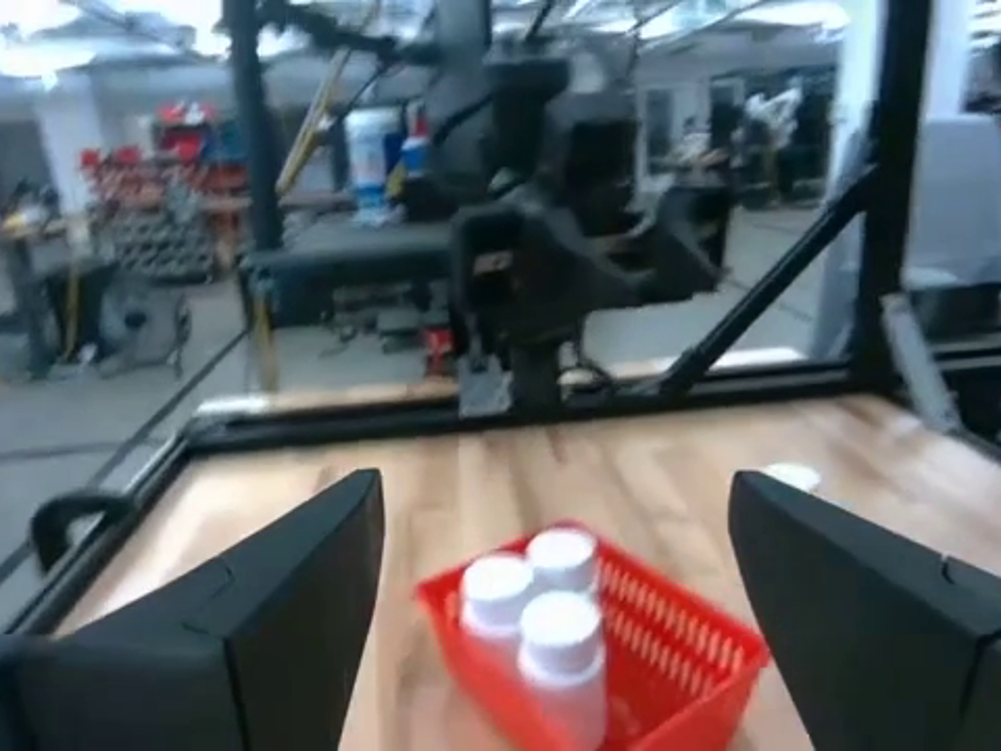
Question: Tell me the width of the cap @ <564, 616> in the real world. In centimeters, please. Reply in plain English.
Answer: Width-wise, the cap @ <564, 616> comes in at 3.5 centimeters.

Question: From this vantage point, how far off is the red basket @ <689, 658> in centimeters? Reply in plain English.
Answer: The estimated depth of the red basket @ <689, 658> from the camera is 34.2 centimeters.

